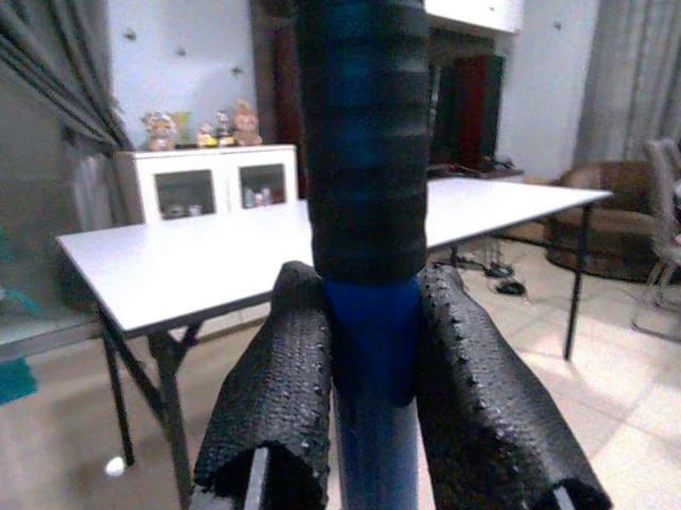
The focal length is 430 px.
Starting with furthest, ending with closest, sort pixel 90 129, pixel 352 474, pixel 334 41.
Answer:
pixel 90 129 → pixel 352 474 → pixel 334 41

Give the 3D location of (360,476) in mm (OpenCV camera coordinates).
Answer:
(4, 50, 93)

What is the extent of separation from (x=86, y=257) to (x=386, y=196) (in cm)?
96.2

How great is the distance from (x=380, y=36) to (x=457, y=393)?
5.4 centimetres

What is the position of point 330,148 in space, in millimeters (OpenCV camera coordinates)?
(-2, -16, 68)

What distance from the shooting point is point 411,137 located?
7.1 cm

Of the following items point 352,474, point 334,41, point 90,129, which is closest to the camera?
point 334,41

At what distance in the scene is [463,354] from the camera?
6.8cm

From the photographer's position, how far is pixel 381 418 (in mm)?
85

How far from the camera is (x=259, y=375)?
0.208 ft

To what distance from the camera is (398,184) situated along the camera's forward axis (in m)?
0.070

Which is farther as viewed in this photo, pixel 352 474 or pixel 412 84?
pixel 352 474

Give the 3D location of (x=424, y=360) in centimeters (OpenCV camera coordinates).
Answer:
(1.5, 2.0, 7.8)

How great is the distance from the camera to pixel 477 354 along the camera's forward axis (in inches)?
2.64

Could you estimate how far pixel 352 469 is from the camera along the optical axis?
9.3cm

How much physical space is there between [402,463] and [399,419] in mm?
13

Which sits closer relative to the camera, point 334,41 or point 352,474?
point 334,41

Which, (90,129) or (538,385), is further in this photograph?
(90,129)

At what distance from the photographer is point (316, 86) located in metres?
0.068

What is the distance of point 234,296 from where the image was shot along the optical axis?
2.182ft

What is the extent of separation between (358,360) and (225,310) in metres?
0.603

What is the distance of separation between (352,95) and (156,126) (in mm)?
1779

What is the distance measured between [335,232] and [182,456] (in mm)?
768
